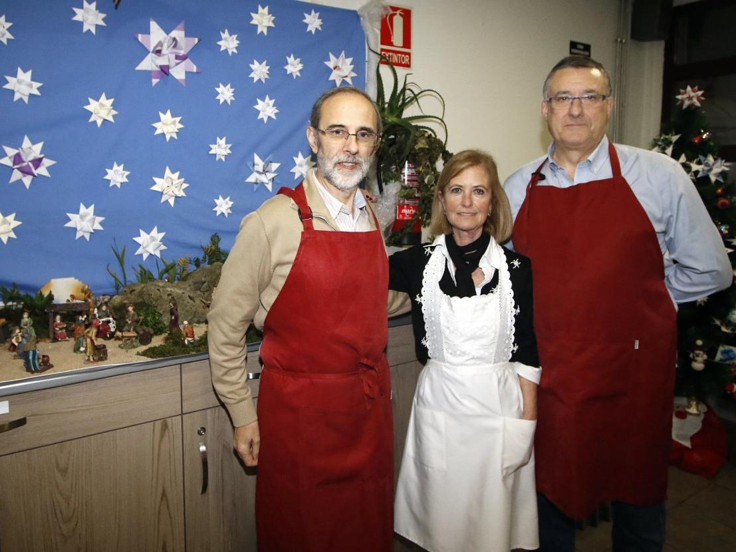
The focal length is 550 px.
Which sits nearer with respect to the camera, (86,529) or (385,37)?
(86,529)

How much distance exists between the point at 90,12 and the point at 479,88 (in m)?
2.01

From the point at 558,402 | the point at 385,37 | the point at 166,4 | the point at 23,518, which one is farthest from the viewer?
the point at 385,37

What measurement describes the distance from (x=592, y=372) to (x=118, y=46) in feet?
6.56

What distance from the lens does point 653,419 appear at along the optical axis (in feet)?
5.87

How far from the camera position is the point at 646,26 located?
3.74 metres

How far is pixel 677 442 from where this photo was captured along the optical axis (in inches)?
123

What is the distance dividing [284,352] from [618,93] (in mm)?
3469

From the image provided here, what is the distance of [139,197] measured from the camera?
214cm

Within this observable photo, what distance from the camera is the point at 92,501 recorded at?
1.58 metres

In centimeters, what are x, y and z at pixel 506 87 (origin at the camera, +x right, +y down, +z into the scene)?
(83, -113, 330)

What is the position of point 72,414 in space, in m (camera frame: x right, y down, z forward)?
(-0.80, 0.37, 1.53)

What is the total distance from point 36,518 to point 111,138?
4.21ft

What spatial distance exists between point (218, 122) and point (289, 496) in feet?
4.88

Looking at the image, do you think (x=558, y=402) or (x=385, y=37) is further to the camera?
(x=385, y=37)

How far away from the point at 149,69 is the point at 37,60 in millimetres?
363

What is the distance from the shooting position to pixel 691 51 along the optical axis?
398 centimetres

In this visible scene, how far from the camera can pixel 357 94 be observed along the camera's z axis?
1.57m

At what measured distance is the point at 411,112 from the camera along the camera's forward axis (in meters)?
2.90

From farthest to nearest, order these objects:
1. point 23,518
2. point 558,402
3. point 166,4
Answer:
point 166,4
point 558,402
point 23,518

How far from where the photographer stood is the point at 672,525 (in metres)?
2.58

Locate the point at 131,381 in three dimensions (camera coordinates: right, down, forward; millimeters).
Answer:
(-677, 302, 1605)

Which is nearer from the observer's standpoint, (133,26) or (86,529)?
(86,529)
